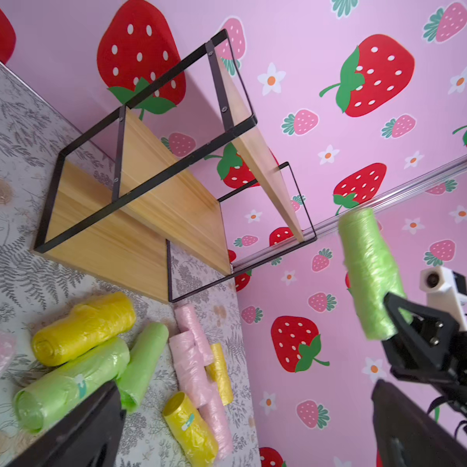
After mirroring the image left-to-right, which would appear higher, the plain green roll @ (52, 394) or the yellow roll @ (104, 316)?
the yellow roll
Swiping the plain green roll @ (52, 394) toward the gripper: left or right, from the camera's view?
right
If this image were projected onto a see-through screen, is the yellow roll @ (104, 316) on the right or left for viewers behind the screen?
right
